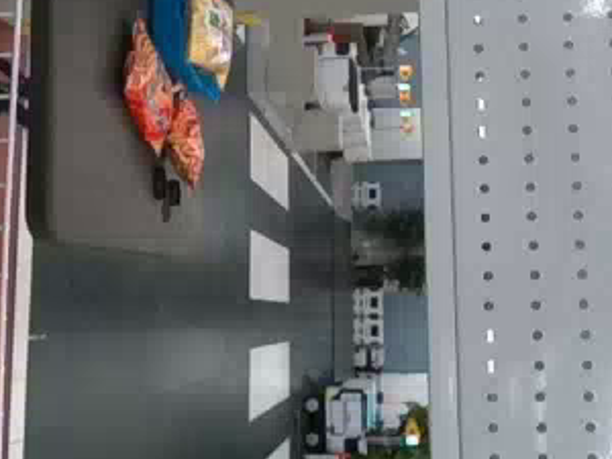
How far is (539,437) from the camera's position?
0.396 metres

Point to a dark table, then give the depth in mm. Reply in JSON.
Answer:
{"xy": [88, 17], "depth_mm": 1296}

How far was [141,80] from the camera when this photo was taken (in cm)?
143.5

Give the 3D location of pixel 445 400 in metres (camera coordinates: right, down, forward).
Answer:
(0.069, 0.085, 0.403)

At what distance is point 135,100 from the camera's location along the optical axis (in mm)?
1438

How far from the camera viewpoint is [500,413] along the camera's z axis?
1.312 ft

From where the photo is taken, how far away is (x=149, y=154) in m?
1.572

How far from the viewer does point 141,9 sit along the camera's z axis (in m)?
1.528

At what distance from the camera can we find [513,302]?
1.334 feet

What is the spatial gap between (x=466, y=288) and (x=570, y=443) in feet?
0.294

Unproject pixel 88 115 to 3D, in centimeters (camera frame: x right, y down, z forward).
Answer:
(-35.0, -18.5, 129.0)

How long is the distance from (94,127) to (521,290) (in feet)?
3.399

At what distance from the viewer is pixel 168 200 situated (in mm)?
1679

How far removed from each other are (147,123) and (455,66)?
3.712ft

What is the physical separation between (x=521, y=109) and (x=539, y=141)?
0.020 metres
